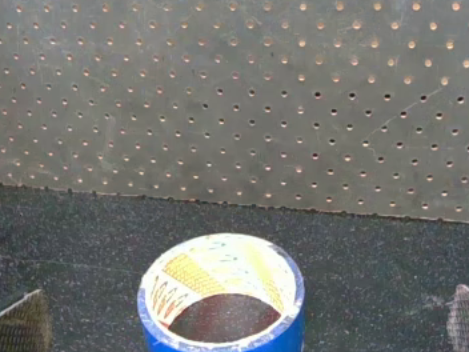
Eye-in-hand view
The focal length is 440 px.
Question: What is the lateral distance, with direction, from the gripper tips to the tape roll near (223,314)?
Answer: 0.020 m to the left.

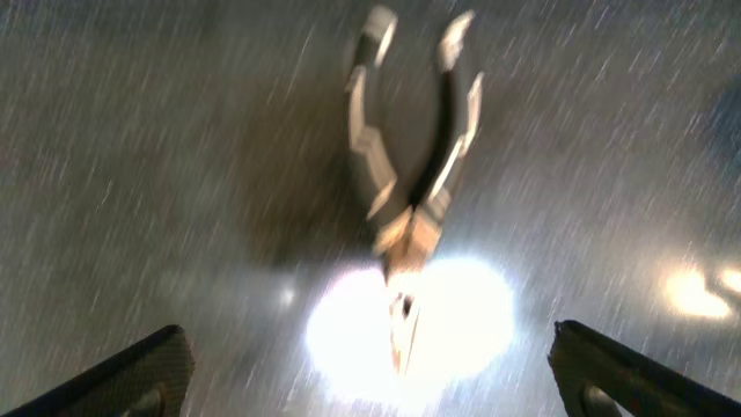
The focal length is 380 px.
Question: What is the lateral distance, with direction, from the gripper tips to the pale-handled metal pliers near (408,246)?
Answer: 0.015 m to the right.

